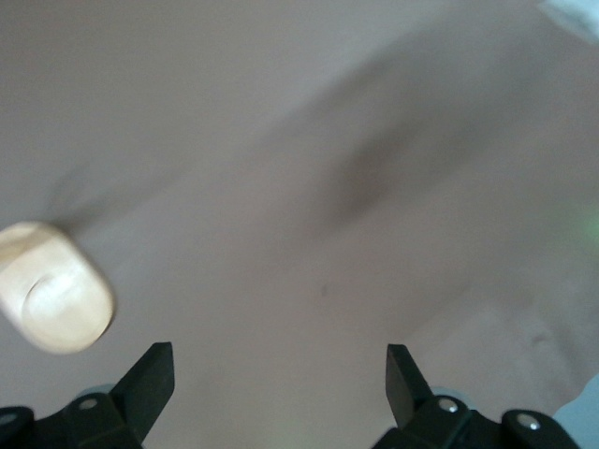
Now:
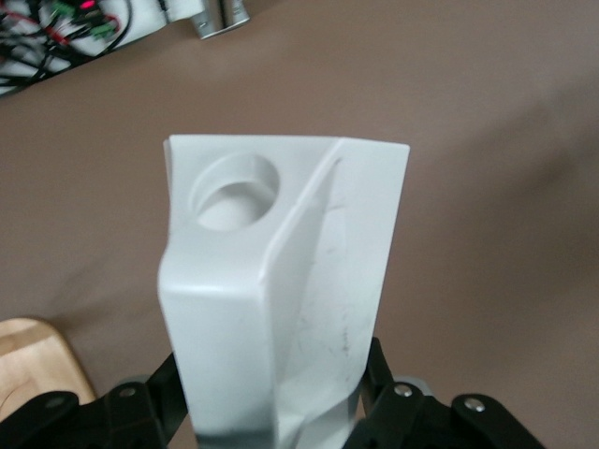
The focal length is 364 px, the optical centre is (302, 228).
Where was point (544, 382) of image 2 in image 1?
[494, 226]
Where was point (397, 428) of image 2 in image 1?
on the gripper
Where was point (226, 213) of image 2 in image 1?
out of view
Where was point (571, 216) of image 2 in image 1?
[512, 75]
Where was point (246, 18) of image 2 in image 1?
out of view
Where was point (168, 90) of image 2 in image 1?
out of view
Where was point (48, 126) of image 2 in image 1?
out of view
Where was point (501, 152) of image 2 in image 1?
[443, 19]
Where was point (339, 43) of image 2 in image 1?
out of view
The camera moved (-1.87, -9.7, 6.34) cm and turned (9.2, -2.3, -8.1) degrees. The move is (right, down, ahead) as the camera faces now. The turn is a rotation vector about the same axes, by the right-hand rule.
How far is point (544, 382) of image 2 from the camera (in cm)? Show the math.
Same point in image 1: (494, 226)
Lens distortion: small
With the camera's turn undone = (494, 226) rotated by (-9.2, 2.3, 8.1) degrees = (511, 315)
Shift in y = 315 − 382 = -67 px
Pixels from centre = 315 − 228 = 87 px
Depth = (focal length × move down − pixels from centre × move ahead) / shift = (364 × (-9.7) − 87 × 6.34) / (-67) = (-3530.8 − 551.58) / (-67) = -4082.38 / (-67) = 60.9 cm
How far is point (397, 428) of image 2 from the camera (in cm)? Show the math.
Same point in image 1: it moves with the camera, so can't triangulate
Estimated depth ≈ 8.9 cm
